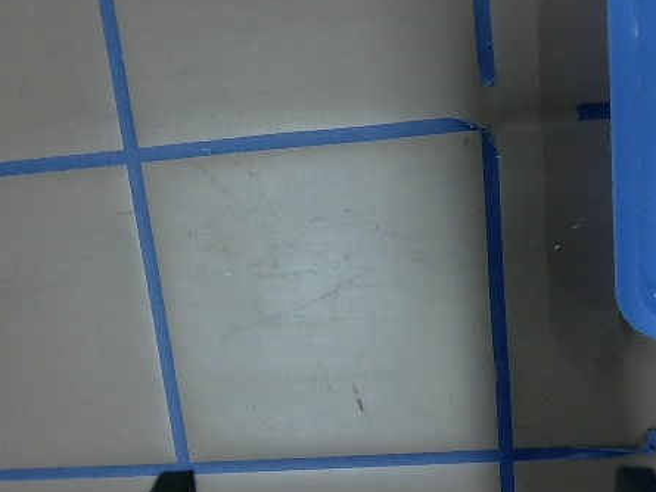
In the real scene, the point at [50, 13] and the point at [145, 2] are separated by 6.6 centimeters, point to point.
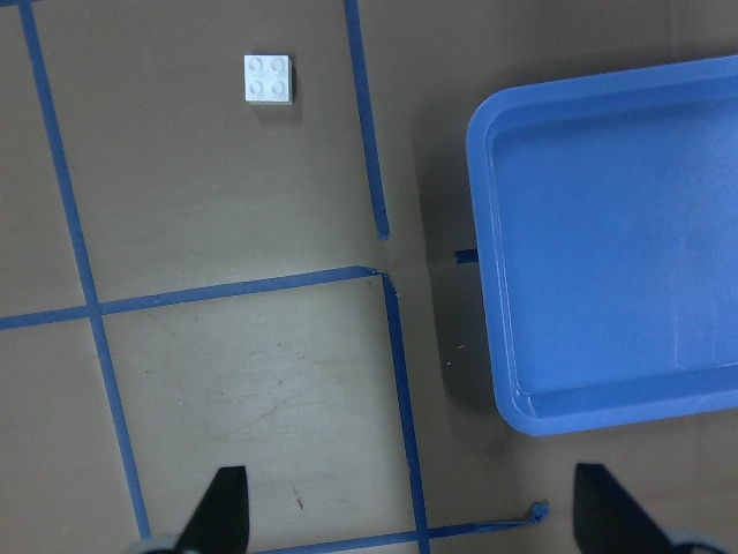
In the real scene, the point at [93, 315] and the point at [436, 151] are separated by 30.9 centimeters, point to point.
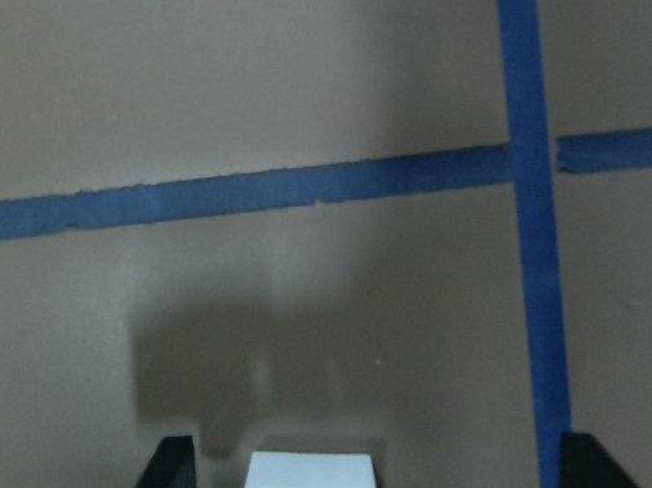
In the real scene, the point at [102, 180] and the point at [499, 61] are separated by 10.6 centimeters, point to point.
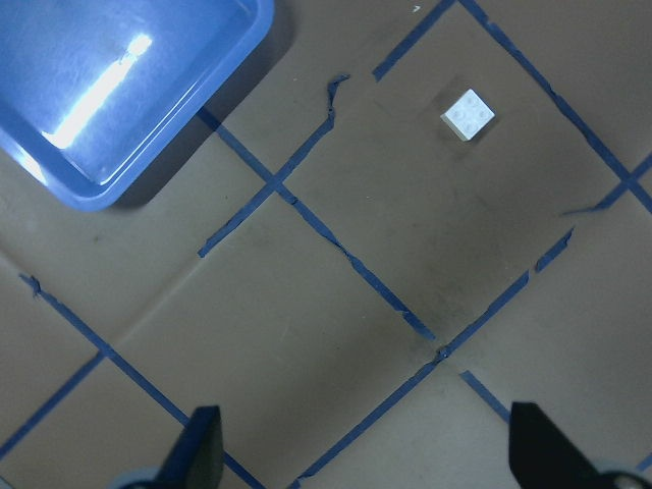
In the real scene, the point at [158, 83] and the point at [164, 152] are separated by 6.3 centimeters, point to point.
